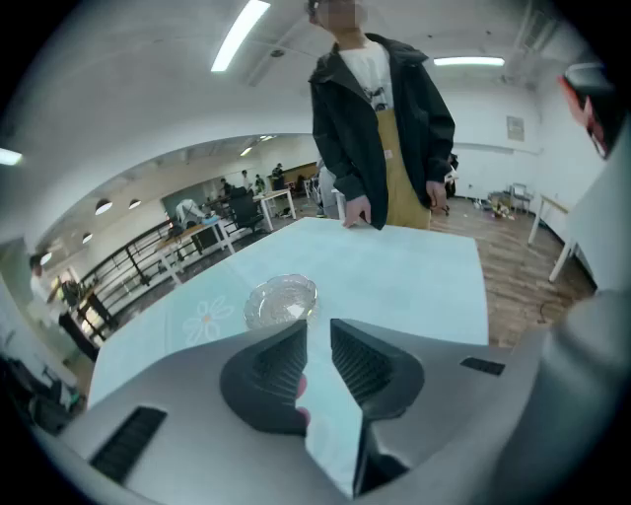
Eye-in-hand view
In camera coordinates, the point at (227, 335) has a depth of 0.250 m.
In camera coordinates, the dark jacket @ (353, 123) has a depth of 0.394 m.
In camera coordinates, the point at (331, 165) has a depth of 0.503 m.
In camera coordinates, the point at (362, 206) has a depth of 0.505 m.
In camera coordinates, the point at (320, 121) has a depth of 0.446 m.
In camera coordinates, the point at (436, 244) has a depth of 0.367 m.
